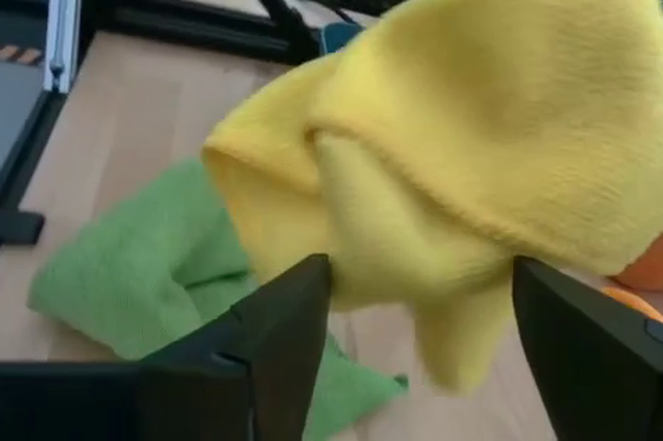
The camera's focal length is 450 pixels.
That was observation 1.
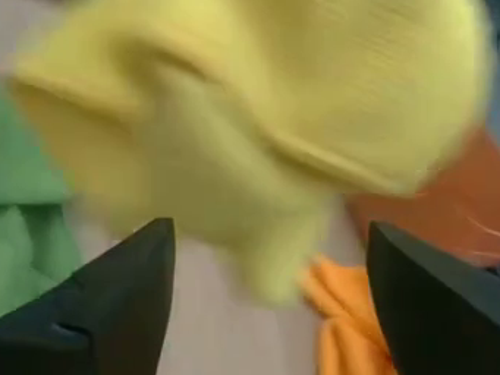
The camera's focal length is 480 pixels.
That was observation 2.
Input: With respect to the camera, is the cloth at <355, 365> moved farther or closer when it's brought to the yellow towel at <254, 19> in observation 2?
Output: closer
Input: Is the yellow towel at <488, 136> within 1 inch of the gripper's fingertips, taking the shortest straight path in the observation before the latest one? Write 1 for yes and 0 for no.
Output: 0
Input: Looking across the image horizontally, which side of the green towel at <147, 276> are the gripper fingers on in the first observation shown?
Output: right
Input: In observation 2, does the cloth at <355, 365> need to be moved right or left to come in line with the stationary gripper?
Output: left
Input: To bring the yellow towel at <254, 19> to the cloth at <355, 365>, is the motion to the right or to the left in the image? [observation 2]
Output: right
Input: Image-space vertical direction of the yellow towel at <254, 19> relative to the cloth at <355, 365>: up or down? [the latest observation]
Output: up
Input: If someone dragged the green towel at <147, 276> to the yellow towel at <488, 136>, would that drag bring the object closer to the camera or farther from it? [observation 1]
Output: closer
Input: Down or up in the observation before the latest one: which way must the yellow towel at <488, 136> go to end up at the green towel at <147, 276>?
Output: down
